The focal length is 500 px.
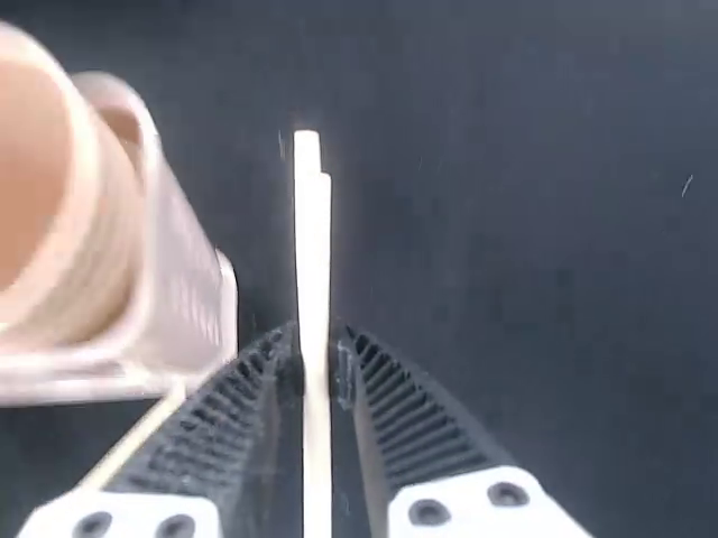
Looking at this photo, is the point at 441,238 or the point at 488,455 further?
the point at 441,238

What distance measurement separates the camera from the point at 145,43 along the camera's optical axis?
32.8 centimetres

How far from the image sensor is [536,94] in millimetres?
349

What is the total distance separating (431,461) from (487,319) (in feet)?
0.740

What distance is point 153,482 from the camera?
0.263 feet

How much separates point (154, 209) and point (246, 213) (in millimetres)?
155

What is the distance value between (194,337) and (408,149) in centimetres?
18.4

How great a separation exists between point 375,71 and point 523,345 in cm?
20.3

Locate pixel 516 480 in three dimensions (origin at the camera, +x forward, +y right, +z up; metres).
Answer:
(0.080, 0.023, -0.033)

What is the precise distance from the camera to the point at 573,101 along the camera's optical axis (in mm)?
351

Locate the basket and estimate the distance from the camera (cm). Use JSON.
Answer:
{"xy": [167, 304], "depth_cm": 16.6}

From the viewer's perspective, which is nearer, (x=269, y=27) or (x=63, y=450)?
(x=63, y=450)

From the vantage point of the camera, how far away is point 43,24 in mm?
323

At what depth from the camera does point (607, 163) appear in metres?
0.341

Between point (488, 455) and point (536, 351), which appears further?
point (536, 351)

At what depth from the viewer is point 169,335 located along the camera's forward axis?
17.6 cm

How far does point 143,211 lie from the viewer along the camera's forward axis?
0.147 m

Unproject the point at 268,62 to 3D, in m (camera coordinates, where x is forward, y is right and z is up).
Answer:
(0.334, -0.067, 0.136)
